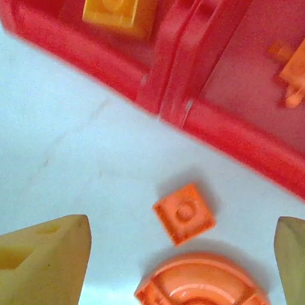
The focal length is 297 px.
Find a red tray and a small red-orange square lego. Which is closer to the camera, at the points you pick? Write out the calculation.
Red tray: pixel (256, 147), depth ≈ 15.9 cm
Small red-orange square lego: pixel (184, 213), depth ≈ 19.9 cm
Compare the depths: 15.9 < 19.9
Answer: red tray
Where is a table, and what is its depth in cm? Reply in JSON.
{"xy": [30, 132], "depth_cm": 22.4}
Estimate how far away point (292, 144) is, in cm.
19.4
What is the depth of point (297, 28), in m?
0.192
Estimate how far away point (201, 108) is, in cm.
16.1
